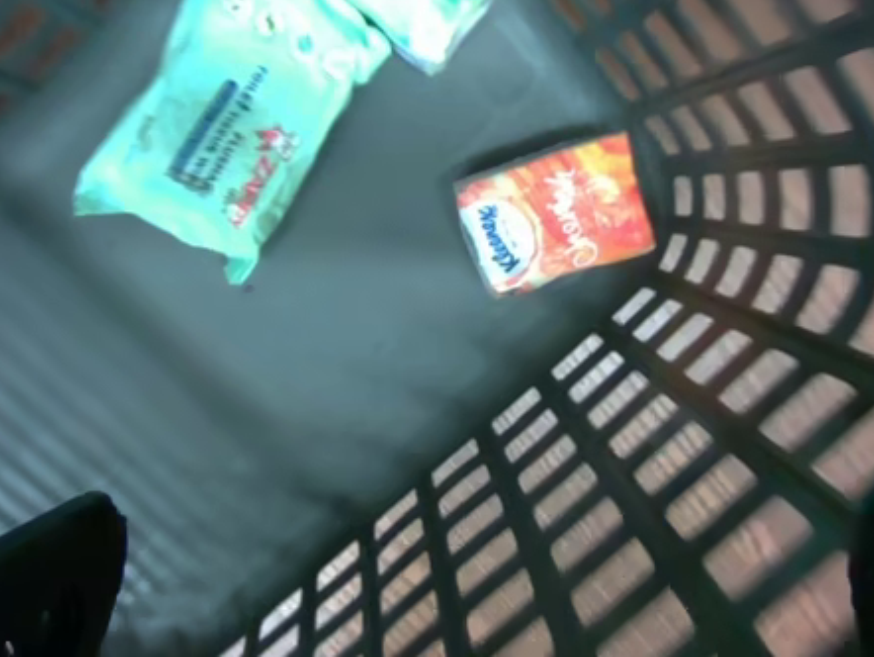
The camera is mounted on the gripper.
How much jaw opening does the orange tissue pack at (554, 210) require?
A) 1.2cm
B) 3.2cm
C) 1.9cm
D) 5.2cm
D
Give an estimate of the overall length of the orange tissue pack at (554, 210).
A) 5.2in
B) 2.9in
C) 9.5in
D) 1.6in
B
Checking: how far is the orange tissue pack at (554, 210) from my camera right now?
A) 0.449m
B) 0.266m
B
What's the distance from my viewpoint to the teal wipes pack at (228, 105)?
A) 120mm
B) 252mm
B
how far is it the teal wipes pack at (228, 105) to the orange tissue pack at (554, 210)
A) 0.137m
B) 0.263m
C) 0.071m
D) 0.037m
A
